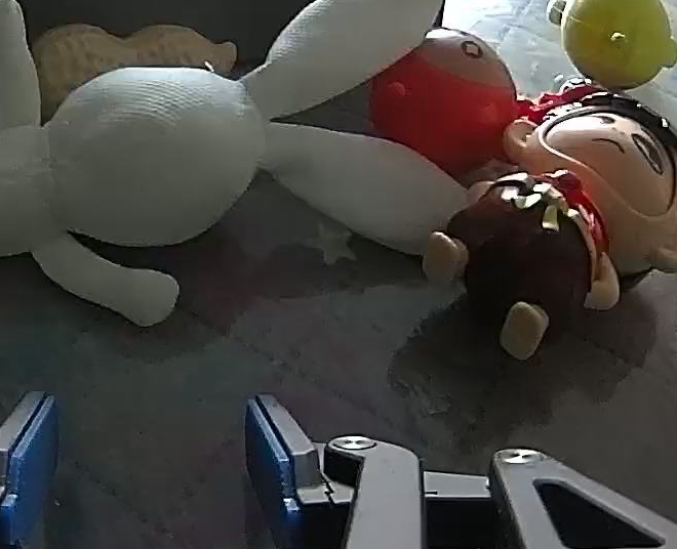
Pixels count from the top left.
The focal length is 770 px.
hey which is further back, the round red toy at pixel (445, 101) or the round green-yellow toy at pixel (614, 30)
The round green-yellow toy
What is the depth value of the red dress at pixel (579, 214)? Round it. Say it as you would aloud.
Nineteen centimetres
Find the distance between the red dress at pixel (579, 214) and the round green-yellow toy at pixel (614, 30). Round it. Say it as you would aloud.
Fourteen centimetres
Compute the depth of the soft white bunny at pixel (109, 163) in camera coordinates. Round it. Say it as you would aloud.
Nineteen centimetres
how far apart the soft white bunny at pixel (109, 163) and the spot at (158, 297)
Round it. Say it as you would aloud.
Four centimetres
What's nearer the camera in this picture, the spot at (105, 262) or the spot at (123, 31)?
The spot at (105, 262)
Estimate how far the round red toy at pixel (445, 101) lies from the spot at (213, 322) in the physical scene. Round it. Say it as you would aloud.
Nine centimetres
Compute the depth of the spot at (489, 124) in camera coordinates. Round it. Say it as you would aloud.
Twenty-three centimetres
